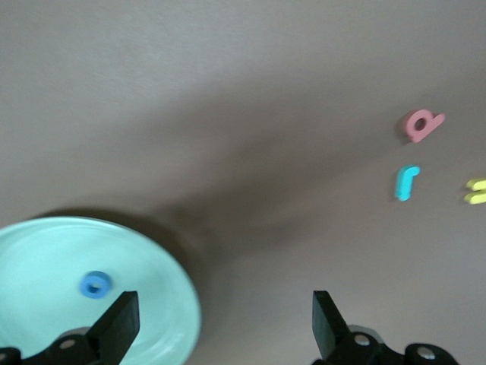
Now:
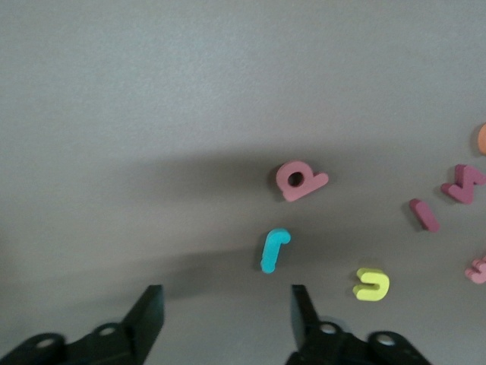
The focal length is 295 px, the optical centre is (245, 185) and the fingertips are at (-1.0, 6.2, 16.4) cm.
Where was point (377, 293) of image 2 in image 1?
[484, 196]
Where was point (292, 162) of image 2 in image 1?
[416, 111]
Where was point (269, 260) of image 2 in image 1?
[404, 191]
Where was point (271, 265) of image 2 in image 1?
[406, 194]
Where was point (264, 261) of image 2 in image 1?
[400, 192]
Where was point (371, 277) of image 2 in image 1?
[482, 185]
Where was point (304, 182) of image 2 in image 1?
[427, 125]
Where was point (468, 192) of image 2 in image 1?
out of view
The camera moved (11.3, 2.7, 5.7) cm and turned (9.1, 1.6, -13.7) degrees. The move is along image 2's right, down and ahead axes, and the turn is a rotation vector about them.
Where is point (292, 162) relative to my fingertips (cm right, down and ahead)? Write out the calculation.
Match in image 1: (416, 111)
Lens distortion: small
Without the rotation = (416, 111) rotated by (-9.1, -1.6, 13.7) degrees = (409, 199)
Disparity in x = 409 - 292 = 117 px
Pixels from centre = 409 - 245 = 164 px
Depth = (focal length * move right - pixels from centre * move ahead) / disparity = (295 * 11.3 - 164 * 5.7) / 117 = (3333.5 - 934.8) / 117 = 2398.7 / 117 = 20.5 cm
Right of the camera = (x - centre x) * depth / focal length = (292 - 245) * 20.5 / 295 = 3.3 cm
Down from the camera = (y - centre y) * depth / focal length = (162 - 185) * 20.5 / 295 = -1.6 cm
Offset = (right, down, depth) - fingertips = (3.3, -1.6, 20.5) - (-1.0, 6.2, 16.4) = (4.3, -7.8, 4.1) cm
Between the fingers? no
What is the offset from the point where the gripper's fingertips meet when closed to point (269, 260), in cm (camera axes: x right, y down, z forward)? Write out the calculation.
Match in image 1: (404, 191)
Lens distortion: small
Without the rotation = (404, 191) rotated by (-9.1, -1.6, 13.7) degrees = (386, 275)
Disparity in x = 386 - 269 = 117 px
Pixels from centre = 386 - 245 = 141 px
Depth = (focal length * move right - pixels from centre * move ahead) / disparity = (295 * 11.3 - 141 * 5.7) / 117 = (3333.5 - 803.7) / 117 = 2529.8 / 117 = 21.6 cm
Right of the camera = (x - centre x) * depth / focal length = (269 - 245) * 21.6 / 295 = 1.8 cm
Down from the camera = (y - centre y) * depth / focal length = (260 - 185) * 21.6 / 295 = 5.5 cm
Offset = (right, down, depth) - fingertips = (1.8, 5.5, 21.6) - (-1.0, 6.2, 16.4) = (2.8, -0.7, 5.2) cm
Between the fingers? no
